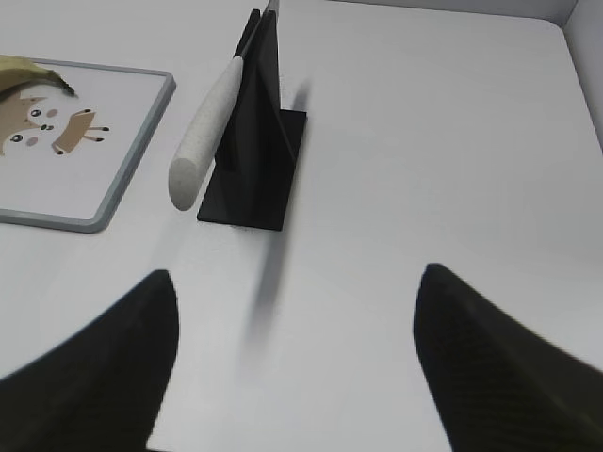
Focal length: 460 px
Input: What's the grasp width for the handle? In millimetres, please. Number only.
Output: 21
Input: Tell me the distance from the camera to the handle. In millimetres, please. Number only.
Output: 290
